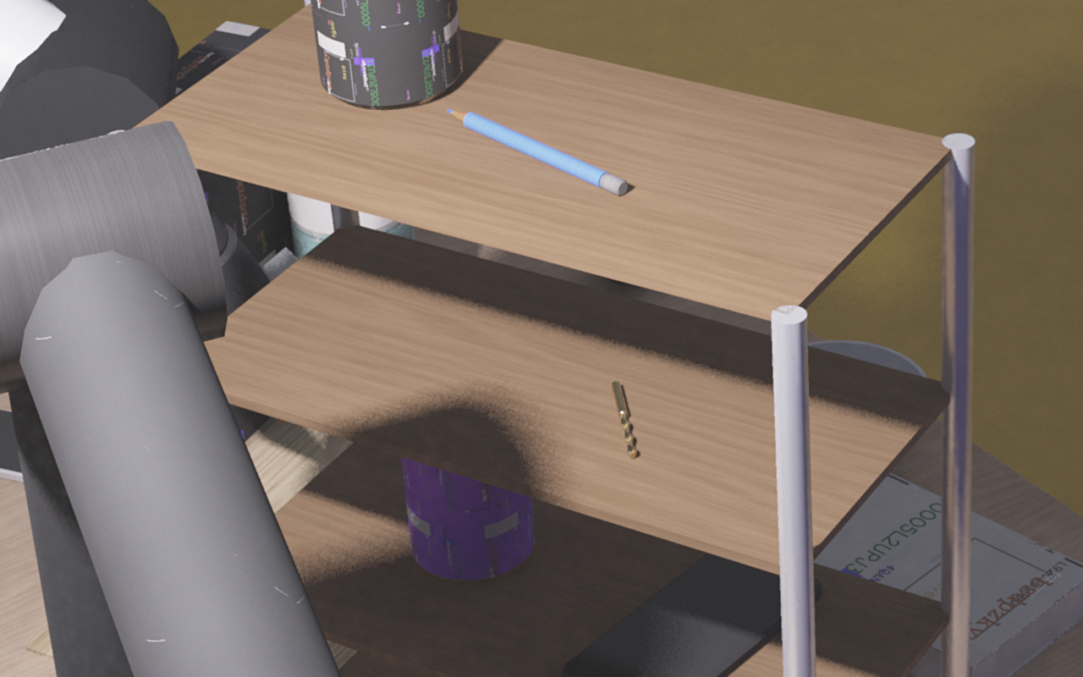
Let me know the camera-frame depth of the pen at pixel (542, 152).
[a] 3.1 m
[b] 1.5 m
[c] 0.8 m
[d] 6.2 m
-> b
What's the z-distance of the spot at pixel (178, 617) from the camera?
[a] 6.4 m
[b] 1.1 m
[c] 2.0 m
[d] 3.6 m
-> b
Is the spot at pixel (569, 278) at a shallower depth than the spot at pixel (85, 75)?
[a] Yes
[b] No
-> b
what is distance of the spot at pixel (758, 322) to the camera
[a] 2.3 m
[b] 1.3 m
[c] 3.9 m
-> a
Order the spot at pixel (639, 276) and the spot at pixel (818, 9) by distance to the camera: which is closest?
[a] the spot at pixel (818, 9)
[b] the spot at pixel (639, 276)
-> b
